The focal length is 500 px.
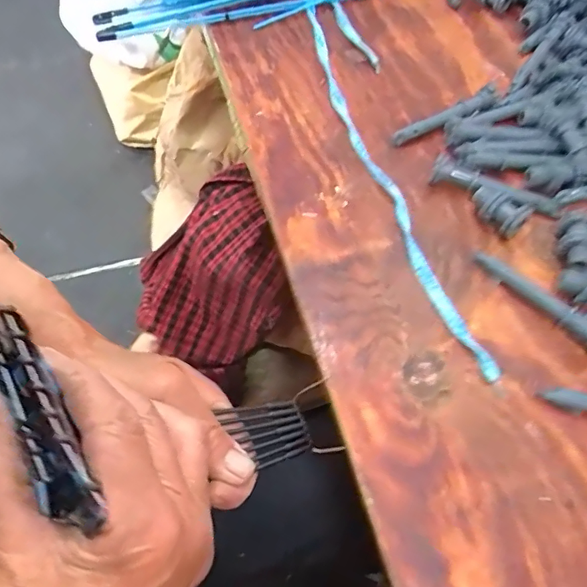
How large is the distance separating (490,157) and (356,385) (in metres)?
0.213

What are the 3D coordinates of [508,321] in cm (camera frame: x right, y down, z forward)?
(13.6, 1.7, 31.9)

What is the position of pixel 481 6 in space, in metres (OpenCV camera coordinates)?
(0.194, -0.296, 0.522)

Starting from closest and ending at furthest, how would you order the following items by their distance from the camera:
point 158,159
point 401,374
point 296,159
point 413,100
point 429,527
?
point 429,527 → point 401,374 → point 296,159 → point 413,100 → point 158,159

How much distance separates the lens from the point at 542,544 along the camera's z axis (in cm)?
25.3

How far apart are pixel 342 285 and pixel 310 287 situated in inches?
0.83

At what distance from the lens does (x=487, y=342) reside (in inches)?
12.31

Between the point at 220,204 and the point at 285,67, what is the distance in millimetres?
290

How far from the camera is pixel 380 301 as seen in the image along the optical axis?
1.063ft

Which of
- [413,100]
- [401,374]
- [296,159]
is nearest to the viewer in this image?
[401,374]

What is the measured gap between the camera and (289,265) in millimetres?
336

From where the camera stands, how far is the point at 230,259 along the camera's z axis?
2.126 ft

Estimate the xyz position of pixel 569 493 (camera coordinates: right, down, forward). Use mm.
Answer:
(146, 106, 268)

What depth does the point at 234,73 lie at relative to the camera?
0.438 m

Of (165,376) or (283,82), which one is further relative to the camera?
(283,82)

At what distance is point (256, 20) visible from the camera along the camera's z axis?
47.7cm

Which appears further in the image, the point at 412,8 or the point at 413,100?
the point at 412,8

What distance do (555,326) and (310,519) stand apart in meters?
0.260

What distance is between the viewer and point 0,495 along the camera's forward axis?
0.172 meters

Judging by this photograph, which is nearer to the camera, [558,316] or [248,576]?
[558,316]

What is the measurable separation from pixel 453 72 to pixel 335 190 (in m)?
0.191

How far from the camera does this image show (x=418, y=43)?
0.484 meters

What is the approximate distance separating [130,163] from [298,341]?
1.100 metres
